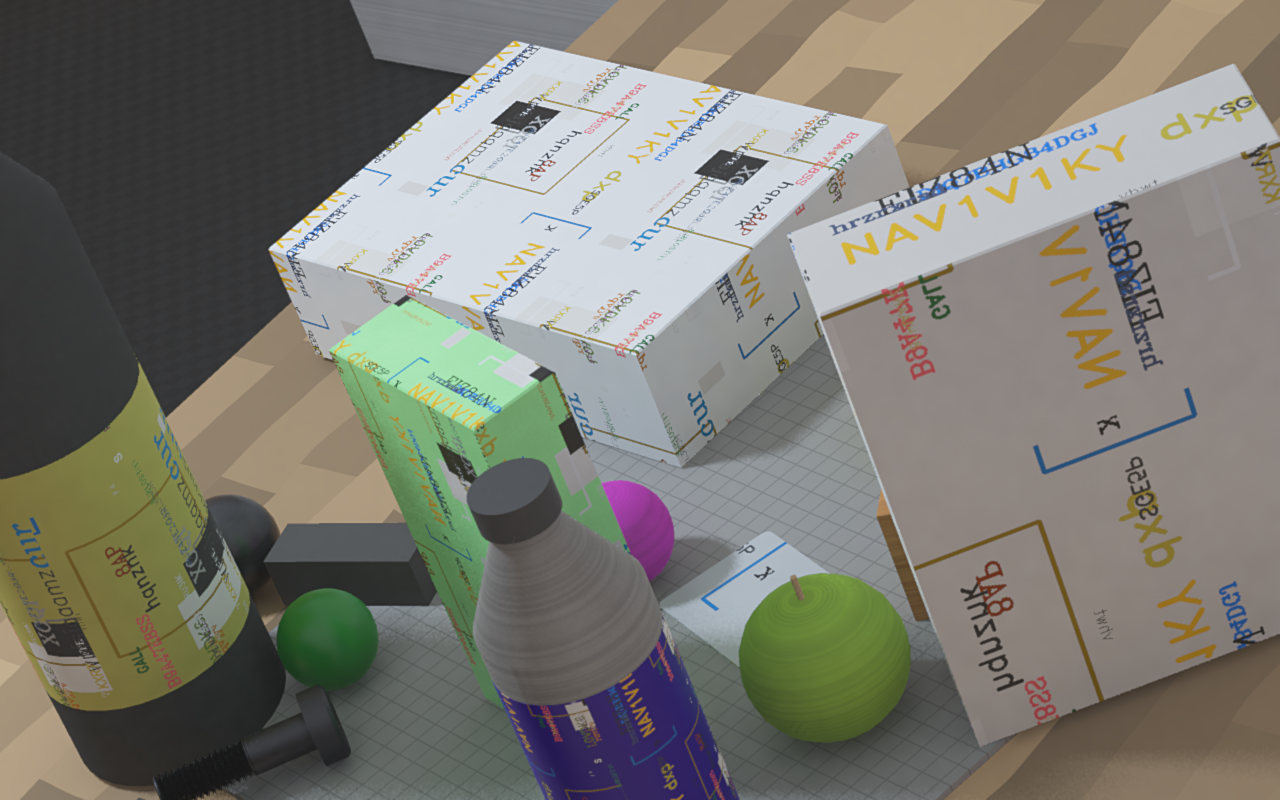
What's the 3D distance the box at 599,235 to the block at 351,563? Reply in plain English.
0.18 meters or so.
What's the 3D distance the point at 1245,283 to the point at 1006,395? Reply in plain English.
0.09 meters or so.
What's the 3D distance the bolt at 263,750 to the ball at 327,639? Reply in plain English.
0.05 meters or so.
